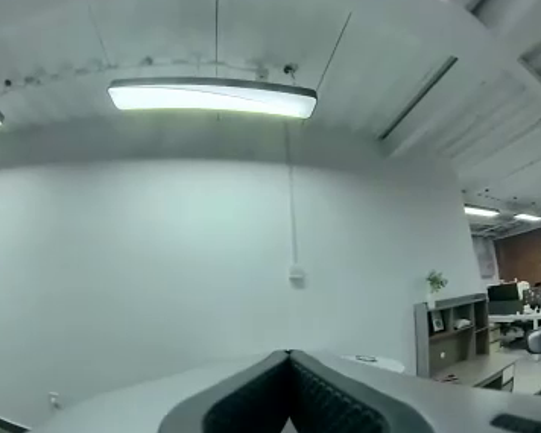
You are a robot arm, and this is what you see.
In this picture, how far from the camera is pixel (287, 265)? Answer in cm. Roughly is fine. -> Around 153 cm.
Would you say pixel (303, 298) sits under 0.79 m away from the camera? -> No.
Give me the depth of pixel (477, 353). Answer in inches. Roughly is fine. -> It's 56 in away.
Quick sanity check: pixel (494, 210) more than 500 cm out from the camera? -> No.
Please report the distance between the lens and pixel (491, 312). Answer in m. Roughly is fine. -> Maybe 2.79 m.
